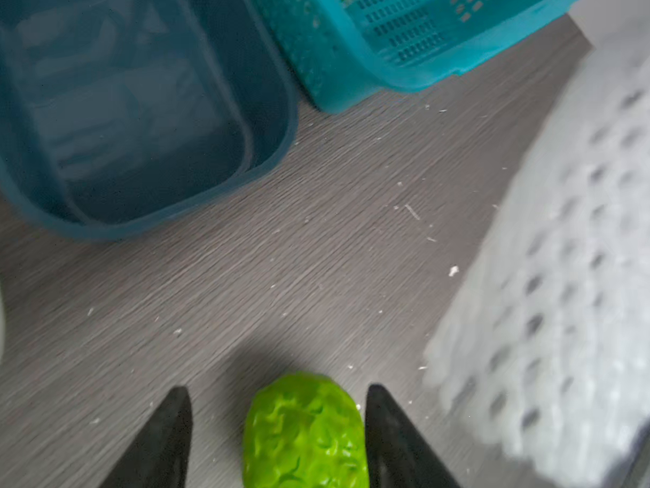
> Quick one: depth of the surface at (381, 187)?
0.309 m
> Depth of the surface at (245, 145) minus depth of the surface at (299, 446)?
0.071 m
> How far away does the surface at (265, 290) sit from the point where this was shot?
0.250 m
